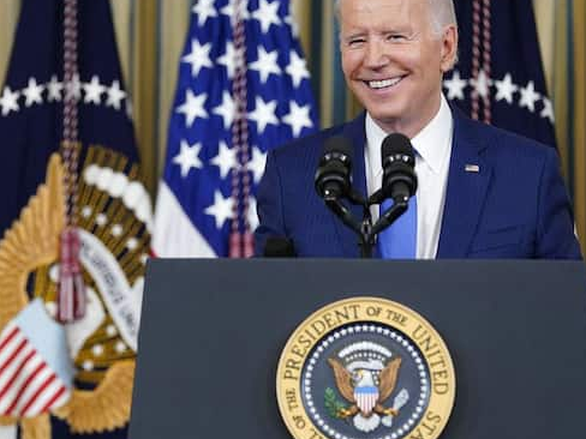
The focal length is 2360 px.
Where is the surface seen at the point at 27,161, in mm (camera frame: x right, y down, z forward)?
(-980, -215, 8691)

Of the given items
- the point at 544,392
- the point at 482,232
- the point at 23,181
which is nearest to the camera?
the point at 544,392

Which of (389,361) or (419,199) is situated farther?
(419,199)

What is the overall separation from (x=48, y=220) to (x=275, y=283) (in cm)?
550

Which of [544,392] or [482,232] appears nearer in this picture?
[544,392]

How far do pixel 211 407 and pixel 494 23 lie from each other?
18.6 ft

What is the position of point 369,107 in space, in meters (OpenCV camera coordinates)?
(0.15, -0.23, 4.78)

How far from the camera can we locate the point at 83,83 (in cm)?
886

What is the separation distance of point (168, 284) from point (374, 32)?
1595mm

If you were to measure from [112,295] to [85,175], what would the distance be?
0.46 meters

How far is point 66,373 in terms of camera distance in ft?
27.9

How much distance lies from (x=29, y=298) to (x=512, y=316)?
556cm

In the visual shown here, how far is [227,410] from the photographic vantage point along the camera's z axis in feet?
10.1

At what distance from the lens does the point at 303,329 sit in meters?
3.07

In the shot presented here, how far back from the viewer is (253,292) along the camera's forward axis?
10.3 feet

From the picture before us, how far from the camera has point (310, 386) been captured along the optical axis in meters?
3.05

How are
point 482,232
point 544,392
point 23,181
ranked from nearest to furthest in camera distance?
point 544,392 → point 482,232 → point 23,181

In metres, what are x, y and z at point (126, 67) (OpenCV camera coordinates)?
(-0.67, -0.61, 9.44)

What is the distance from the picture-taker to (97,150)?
878 centimetres

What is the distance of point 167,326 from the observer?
317cm

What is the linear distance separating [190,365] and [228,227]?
17.8 feet

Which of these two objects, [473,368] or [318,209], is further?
[318,209]

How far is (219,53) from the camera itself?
8.81 metres
